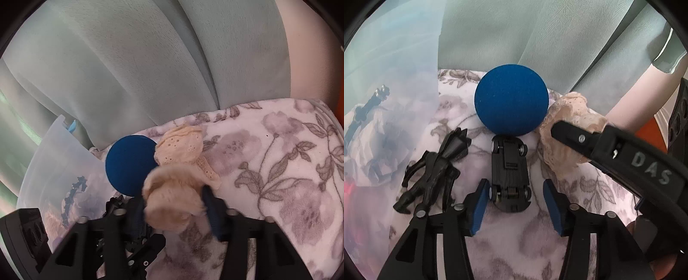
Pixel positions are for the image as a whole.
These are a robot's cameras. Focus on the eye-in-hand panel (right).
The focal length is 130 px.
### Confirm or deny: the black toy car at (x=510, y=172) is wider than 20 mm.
Yes

